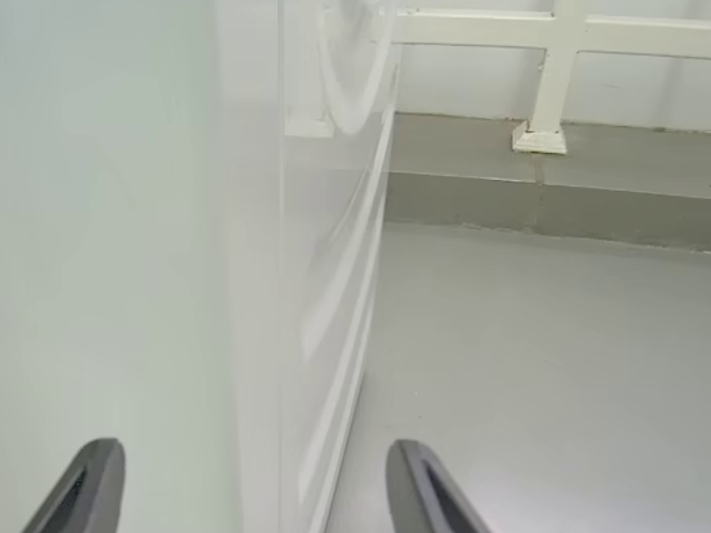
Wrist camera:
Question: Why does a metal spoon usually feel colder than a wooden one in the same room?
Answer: Metal conducts heat away from your hand faster than wood does.

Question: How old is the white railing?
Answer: I can't tell its age from the photo.

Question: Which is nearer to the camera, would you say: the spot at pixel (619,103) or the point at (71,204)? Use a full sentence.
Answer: Of the two, the spot at pixel (619,103) and the point at (71,204), the one nearest the camera is the point at (71,204).

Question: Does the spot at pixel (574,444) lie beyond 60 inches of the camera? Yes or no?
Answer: no

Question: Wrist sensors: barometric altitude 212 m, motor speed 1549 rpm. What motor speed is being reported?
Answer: 1549 rpm.

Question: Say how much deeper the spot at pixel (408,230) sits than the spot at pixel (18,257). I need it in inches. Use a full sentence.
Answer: The front-to-back separation from the spot at pixel (18,257) back to the spot at pixel (408,230) is 35.2 inches.

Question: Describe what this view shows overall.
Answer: A large, glossy white object with curved ridges on its side takes up much of the left of the view. To its right is a smooth grey floor leading to a low grey ledge, with a white railing and a pale wall at the back. Two grey gripper fingers show at the bottom edge.

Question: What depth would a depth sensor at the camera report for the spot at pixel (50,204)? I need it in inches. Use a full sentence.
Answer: The distance from the camera to the spot at pixel (50,204) is 6.5 inches.

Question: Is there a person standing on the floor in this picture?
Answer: No, nobody is visible.

